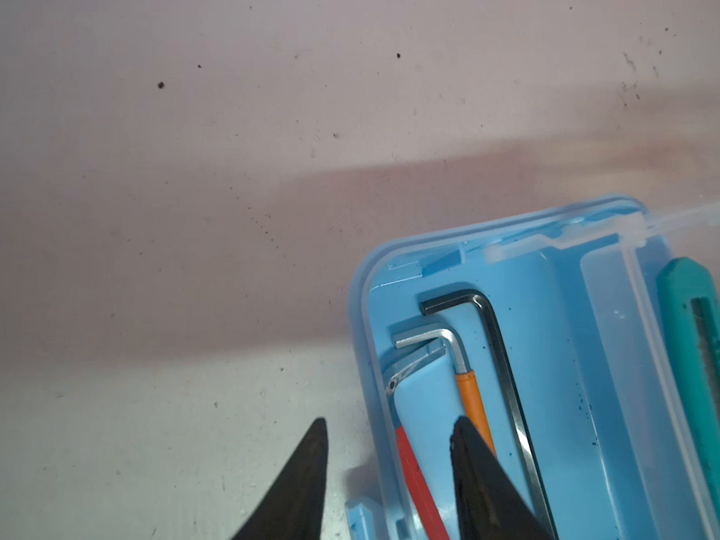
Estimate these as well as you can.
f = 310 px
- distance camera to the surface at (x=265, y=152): 192mm.
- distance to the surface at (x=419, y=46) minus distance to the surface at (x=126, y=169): 32mm.
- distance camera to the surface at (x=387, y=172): 198mm.
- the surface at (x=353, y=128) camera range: 200mm.
